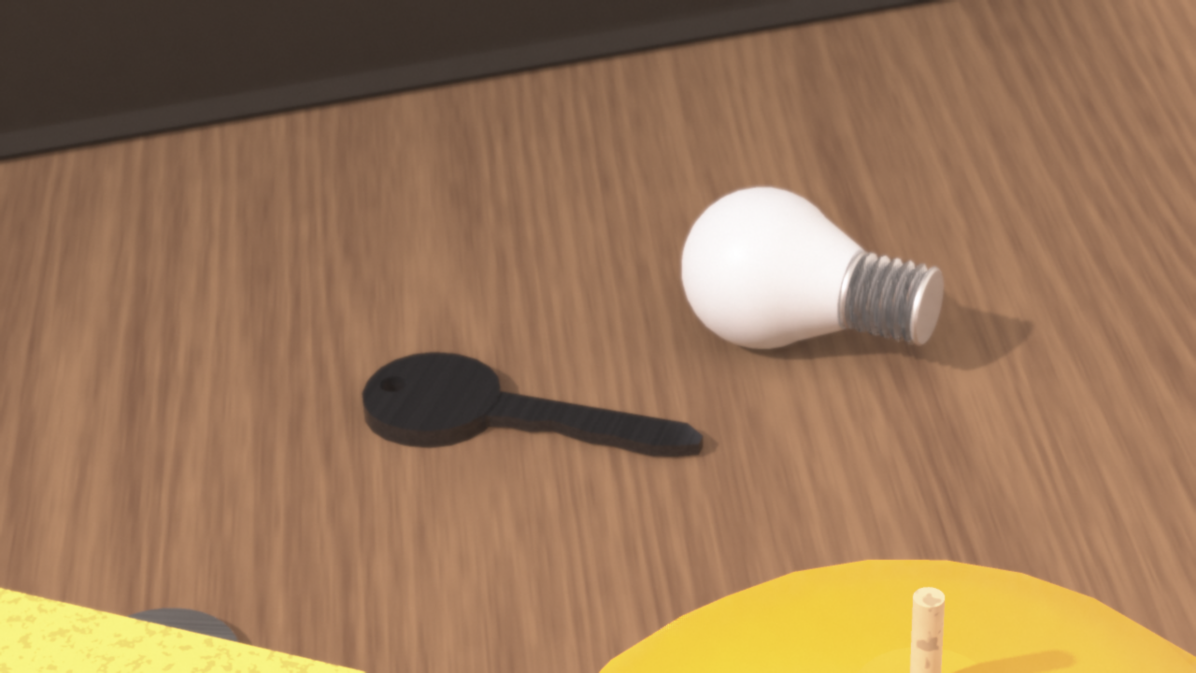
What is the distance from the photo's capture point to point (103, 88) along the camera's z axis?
1.451 ft

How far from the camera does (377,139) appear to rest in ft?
1.477

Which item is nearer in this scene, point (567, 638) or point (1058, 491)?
point (567, 638)

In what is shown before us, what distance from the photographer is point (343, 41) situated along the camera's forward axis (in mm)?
450

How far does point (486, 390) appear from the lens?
0.381 metres

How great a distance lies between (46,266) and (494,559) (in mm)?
108

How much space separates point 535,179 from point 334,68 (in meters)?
0.044

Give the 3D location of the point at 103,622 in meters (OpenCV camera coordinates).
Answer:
(-0.057, 0.033, 0.304)

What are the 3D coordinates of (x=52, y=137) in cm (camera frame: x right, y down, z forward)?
(-9.3, -3.4, 44.7)

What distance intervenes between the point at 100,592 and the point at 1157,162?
0.190 metres

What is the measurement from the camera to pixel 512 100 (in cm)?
46.0

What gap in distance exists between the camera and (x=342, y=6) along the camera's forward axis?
443mm

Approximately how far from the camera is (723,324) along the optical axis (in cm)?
38.3

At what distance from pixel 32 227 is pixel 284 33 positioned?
0.176ft

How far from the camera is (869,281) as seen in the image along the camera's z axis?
377 mm

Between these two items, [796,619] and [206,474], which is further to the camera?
[206,474]

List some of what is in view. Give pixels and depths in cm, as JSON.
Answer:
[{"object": "bulb", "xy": [798, 276], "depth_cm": 37.8}]

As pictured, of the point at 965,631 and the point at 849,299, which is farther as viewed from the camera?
the point at 849,299
